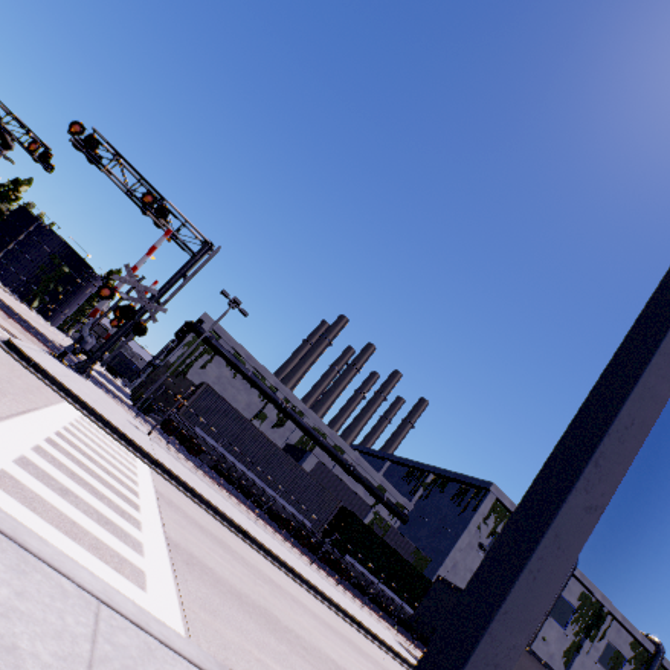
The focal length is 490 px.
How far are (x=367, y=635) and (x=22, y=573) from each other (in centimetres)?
1662

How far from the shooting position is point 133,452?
13487 millimetres

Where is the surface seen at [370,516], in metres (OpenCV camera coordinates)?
(3.14, 16.71, 43.41)

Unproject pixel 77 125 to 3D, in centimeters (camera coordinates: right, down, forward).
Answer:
(-1159, -924, 2232)

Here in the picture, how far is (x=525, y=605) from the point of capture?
1.54 metres

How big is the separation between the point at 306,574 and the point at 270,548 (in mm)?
2534

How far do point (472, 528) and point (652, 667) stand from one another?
28276mm

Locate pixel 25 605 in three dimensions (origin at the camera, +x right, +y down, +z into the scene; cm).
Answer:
(-163, 143, 243)

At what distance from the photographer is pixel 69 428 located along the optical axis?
9.73 meters

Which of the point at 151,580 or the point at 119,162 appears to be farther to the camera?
the point at 119,162

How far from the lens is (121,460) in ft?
36.2

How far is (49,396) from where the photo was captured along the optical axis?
11587 millimetres

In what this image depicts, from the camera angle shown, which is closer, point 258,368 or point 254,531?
point 254,531

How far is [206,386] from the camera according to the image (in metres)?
29.9

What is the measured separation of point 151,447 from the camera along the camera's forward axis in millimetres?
16208

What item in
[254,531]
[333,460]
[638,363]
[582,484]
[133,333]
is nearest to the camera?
[582,484]

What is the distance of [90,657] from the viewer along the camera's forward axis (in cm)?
244

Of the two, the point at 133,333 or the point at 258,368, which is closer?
the point at 133,333

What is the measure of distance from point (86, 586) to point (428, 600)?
24303mm

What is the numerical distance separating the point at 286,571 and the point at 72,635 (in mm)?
14092

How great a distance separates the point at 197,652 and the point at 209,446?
2726 centimetres

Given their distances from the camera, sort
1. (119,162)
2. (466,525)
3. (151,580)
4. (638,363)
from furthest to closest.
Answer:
(466,525) → (119,162) → (151,580) → (638,363)

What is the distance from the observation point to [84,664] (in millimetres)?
2340
